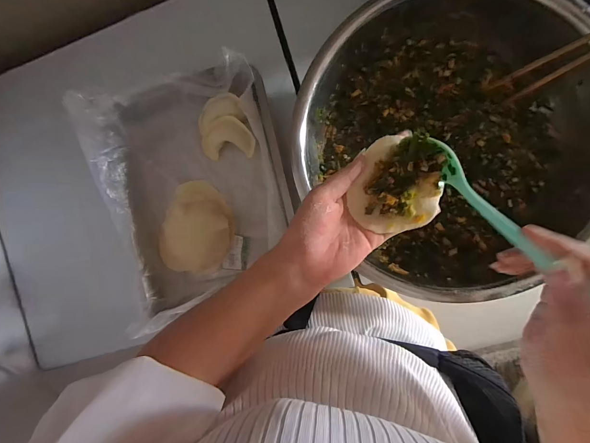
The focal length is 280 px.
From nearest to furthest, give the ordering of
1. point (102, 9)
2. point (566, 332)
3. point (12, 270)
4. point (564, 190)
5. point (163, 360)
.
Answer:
point (566, 332)
point (163, 360)
point (564, 190)
point (12, 270)
point (102, 9)

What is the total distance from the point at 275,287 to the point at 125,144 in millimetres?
363

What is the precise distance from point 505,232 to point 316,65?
0.254m

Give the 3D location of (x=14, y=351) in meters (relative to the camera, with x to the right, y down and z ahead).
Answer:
(-0.486, 0.225, 0.488)

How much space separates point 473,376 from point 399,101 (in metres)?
0.352

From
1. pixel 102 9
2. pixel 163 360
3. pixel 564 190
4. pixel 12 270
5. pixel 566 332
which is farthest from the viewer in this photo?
pixel 102 9

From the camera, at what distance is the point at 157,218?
1.517 feet

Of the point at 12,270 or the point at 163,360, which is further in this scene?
the point at 12,270

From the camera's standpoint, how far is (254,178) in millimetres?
458

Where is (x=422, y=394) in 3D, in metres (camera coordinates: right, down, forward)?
(0.120, 0.163, 0.265)

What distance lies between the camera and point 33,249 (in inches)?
21.16

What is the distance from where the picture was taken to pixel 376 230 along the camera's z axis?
26.3 cm

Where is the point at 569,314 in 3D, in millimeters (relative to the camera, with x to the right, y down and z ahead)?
(173, 59, 179)

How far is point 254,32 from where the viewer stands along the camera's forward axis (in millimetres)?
789

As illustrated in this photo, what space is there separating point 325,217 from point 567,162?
341mm

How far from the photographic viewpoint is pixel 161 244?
459mm

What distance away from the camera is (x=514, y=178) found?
37.1cm

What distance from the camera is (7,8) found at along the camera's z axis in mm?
700

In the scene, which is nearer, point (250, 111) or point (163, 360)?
point (163, 360)

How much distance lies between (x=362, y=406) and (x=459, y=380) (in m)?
0.155

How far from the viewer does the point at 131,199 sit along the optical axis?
442 millimetres

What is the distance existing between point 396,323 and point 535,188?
24.8 centimetres

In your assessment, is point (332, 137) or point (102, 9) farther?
point (102, 9)
